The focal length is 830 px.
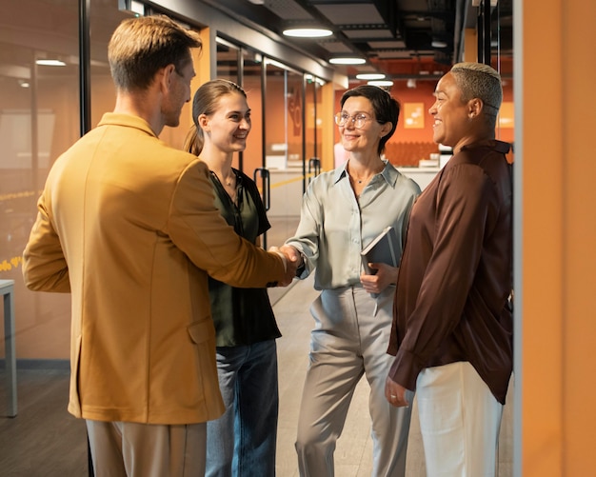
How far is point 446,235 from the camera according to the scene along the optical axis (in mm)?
2160

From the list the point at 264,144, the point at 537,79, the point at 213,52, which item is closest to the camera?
the point at 537,79

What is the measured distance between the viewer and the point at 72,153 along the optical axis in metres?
2.03

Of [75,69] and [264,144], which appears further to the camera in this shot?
[264,144]

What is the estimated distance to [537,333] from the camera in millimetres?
1527

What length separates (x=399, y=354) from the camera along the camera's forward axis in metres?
2.28

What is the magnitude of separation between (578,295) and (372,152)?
5.47 ft

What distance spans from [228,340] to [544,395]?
4.66 feet

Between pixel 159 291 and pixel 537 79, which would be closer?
pixel 537 79

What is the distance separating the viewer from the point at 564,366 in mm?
1521

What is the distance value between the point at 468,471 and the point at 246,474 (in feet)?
3.53

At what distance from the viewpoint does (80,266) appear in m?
2.01

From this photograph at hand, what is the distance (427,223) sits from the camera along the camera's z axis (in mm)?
2293

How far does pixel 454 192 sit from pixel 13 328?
1.94m

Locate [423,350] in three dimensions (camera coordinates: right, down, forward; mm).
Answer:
(334, 300, 2215)

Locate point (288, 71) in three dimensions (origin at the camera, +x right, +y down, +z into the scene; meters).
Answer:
(-0.12, -2.16, 10.77)

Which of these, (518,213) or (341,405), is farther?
(341,405)

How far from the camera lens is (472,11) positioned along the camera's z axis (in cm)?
665

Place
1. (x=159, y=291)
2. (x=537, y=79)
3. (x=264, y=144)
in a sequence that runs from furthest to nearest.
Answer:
(x=264, y=144), (x=159, y=291), (x=537, y=79)

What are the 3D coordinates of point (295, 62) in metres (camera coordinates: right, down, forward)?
(-0.03, -2.32, 10.92)

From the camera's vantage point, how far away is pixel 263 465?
3.04m

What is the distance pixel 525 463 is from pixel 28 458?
2553 mm

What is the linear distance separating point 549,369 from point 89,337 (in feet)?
3.55
